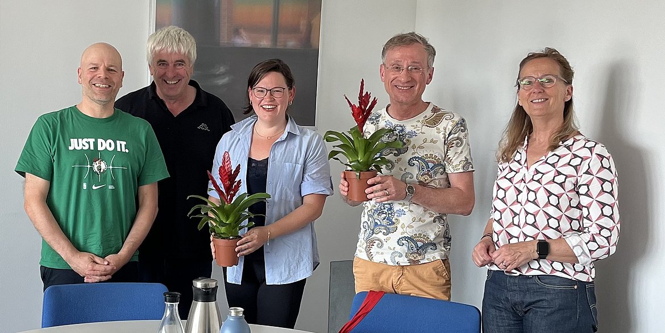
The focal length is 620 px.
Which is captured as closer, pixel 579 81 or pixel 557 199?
pixel 557 199

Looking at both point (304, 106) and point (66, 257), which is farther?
point (304, 106)

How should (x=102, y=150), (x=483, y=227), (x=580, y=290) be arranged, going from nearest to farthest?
(x=580, y=290) → (x=102, y=150) → (x=483, y=227)

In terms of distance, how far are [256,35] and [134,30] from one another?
0.76 metres

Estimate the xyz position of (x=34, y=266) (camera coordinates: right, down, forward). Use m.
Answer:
(-1.71, 0.57, 3.54)

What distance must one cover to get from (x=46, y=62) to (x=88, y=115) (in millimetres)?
1058

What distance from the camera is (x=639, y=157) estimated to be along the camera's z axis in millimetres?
2393

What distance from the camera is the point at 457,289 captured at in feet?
12.4

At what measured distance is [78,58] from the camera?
3.59 metres

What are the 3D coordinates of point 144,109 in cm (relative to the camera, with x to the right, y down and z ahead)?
(-94, -29, 309)

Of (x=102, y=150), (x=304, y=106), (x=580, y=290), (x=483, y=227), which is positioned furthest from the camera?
(x=304, y=106)

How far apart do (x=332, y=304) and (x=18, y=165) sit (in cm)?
238

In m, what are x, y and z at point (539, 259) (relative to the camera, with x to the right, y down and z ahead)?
(0.76, 0.34, 2.26)

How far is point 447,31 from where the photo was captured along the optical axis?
4070mm

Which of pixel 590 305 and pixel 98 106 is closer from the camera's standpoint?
pixel 590 305

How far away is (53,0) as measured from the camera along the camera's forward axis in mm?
3494

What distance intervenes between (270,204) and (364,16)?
2.08m

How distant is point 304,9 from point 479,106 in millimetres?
1356

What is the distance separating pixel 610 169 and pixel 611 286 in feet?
2.02

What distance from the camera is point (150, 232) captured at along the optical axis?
3.05 metres

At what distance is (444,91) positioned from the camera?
4.11 meters

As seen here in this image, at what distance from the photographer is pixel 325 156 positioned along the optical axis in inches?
112

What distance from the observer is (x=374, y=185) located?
2.51 metres
